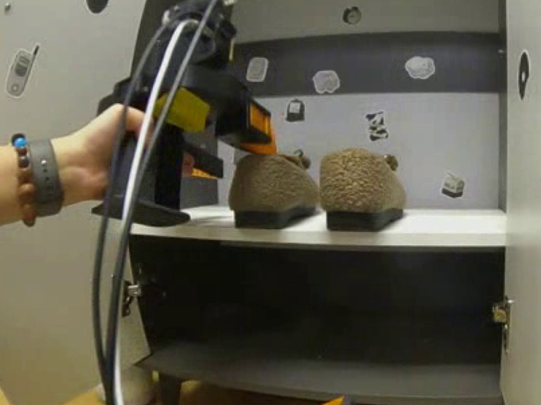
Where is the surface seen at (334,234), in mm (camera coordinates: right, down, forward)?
(69, 38, 454)

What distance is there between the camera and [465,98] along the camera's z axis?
645 mm

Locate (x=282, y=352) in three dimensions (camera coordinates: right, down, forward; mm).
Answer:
(2, 230, 566)

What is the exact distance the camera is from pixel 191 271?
0.720 m

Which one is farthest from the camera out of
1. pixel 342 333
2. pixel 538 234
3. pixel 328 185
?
pixel 342 333

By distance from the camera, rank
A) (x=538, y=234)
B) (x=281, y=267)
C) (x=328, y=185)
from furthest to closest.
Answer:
(x=281, y=267)
(x=328, y=185)
(x=538, y=234)

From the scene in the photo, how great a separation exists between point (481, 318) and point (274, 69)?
2.018 ft

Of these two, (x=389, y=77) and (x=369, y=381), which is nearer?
(x=369, y=381)

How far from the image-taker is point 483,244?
38.9 cm

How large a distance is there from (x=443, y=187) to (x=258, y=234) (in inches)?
14.30

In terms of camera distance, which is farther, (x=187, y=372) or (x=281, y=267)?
(x=281, y=267)

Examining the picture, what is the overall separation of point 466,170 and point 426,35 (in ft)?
0.929

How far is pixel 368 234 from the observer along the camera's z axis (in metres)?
0.439

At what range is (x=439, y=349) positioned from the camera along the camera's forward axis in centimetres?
51.5

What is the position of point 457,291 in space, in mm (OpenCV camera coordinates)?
(299, 171, 643)

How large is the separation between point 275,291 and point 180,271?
0.187 m

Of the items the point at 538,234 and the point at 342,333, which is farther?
the point at 342,333

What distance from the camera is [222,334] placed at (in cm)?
63.9

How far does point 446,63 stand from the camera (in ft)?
2.132

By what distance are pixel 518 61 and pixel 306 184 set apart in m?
0.296

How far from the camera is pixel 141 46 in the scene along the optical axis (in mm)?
566

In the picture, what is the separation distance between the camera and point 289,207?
48.8 cm

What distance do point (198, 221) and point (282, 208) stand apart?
0.437 ft
